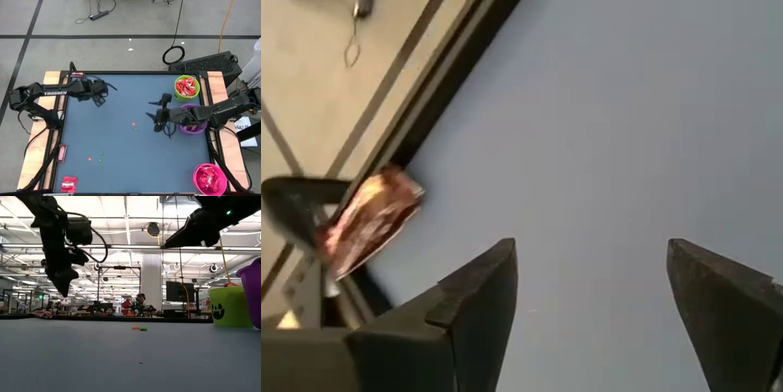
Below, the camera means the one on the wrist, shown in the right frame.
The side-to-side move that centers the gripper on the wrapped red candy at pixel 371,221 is 13.9 cm to the left.
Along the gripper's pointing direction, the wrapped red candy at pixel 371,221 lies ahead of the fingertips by 12.2 cm.
